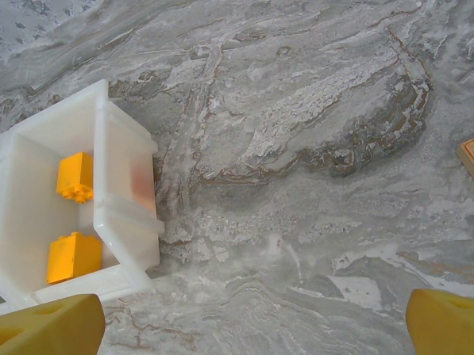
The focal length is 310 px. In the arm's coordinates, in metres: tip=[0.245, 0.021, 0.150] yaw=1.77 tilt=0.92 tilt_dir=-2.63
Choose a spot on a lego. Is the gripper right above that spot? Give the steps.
Lego: at (75, 253)
Where the gripper would land: (331, 316)
Offset right in the picture ≈ -0.212 m
Offset up in the picture ≈ 0.057 m
Picture right, in the arm's axes = (cos(yaw), sin(yaw)) = (cos(1.77), sin(1.77)) = (-0.198, 0.980)
Picture up, in the arm's axes = (-sin(yaw), cos(yaw)) = (-0.980, -0.198)
Move = offset right × picture right + offset up × picture up = -0.212 × (-0.198, 0.980) + 0.057 × (-0.980, -0.198) = (-0.014, -0.219) m
Target = tip + move = (0.245, 0.021) + (-0.014, -0.219) = (0.231, -0.198) m
Distance to move = √((-0.014)² + (-0.219)²) = 0.219 m
Lined up (within 0.02 m)? 0.219 ≥ 0.02, so no
